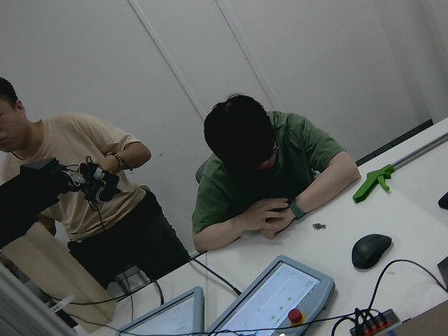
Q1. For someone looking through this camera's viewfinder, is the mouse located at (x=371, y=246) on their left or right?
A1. right

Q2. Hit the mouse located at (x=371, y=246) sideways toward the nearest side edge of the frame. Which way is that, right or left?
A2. right

